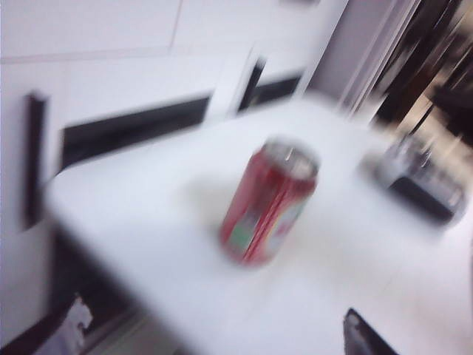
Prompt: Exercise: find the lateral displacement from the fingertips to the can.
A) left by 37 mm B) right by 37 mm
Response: B) right by 37 mm

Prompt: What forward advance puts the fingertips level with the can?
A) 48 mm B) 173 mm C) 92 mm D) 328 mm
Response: B) 173 mm

